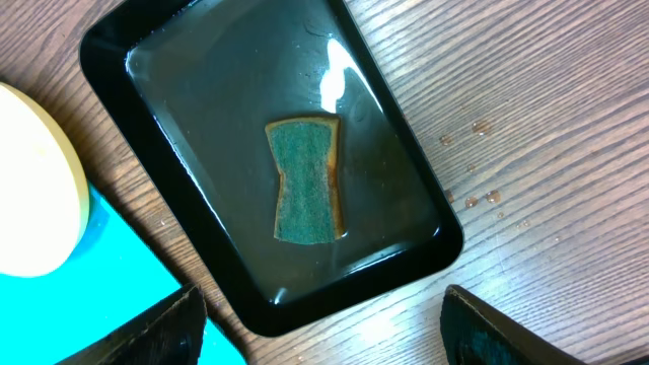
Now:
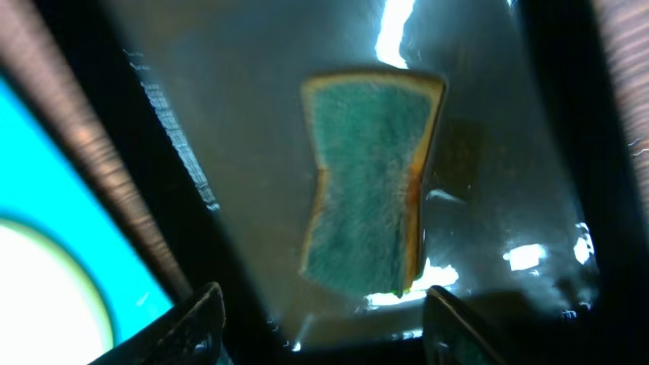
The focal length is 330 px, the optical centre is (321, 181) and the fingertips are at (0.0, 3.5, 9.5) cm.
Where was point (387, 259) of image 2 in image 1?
[322, 218]
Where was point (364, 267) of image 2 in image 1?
[309, 225]
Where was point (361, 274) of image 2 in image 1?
[308, 229]
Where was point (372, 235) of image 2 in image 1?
[311, 205]
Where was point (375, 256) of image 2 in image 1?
[315, 217]
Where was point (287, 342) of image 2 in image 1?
[270, 299]
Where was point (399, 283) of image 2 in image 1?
[330, 232]
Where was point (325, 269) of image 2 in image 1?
[287, 231]
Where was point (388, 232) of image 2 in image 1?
[321, 203]
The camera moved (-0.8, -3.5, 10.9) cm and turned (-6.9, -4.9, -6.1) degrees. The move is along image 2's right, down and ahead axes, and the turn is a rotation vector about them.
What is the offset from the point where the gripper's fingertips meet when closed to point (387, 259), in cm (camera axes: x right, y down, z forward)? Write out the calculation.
Same point in image 1: (322, 218)
Lens distortion: small
Without the rotation = (322, 218) rotated by (6.9, 4.9, 6.1) degrees = (348, 180)
Shift in y = 180 - 259 = -79 px
Pixels from centre = 180 - 181 = -1 px
Depth = (focal length * move down - pixels from centre * move ahead) / shift = (330 * (-3.5) - (-1) * 10.9) / (-79) = (-1155 - (-10.9)) / (-79) = -1144.1 / (-79) = 14.5 cm
Right of the camera = (x - centre x) * depth / focal length = (387 - 321) * 14.5 / 330 = 2.9 cm
Down from the camera = (y - centre y) * depth / focal length = (259 - 181) * 14.5 / 330 = 3.4 cm
Offset = (right, down, depth) - fingertips = (2.9, 3.4, 14.5) - (0.0, 3.5, 9.5) = (2.9, -0.1, 5.0) cm
Would the fingertips close on that exact spot? no
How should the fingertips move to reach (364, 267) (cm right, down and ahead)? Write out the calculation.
Same point in image 1: (309, 225)
Lens distortion: small
Without the rotation = (309, 225) rotated by (6.9, 4.9, 6.1) degrees = (335, 185)
Shift in y = 185 - 267 = -82 px
Pixels from centre = 185 - 181 = 4 px
Depth = (focal length * move down - pixels from centre * move ahead) / shift = (330 * (-3.5) - 4 * 10.9) / (-82) = (-1155 - 43.6) / (-82) = -1198.6 / (-82) = 14.6 cm
Right of the camera = (x - centre x) * depth / focal length = (364 - 321) * 14.6 / 330 = 1.9 cm
Down from the camera = (y - centre y) * depth / focal length = (267 - 181) * 14.6 / 330 = 3.8 cm
Offset = (right, down, depth) - fingertips = (1.9, 3.8, 14.6) - (0.0, 3.5, 9.5) = (1.9, 0.3, 5.1) cm
Would the fingertips close on that exact spot? no
